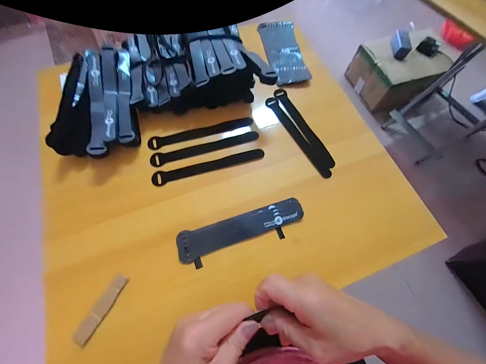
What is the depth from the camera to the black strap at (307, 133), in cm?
41.2
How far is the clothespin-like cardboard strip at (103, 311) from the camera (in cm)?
28.2
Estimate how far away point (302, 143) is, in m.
0.40
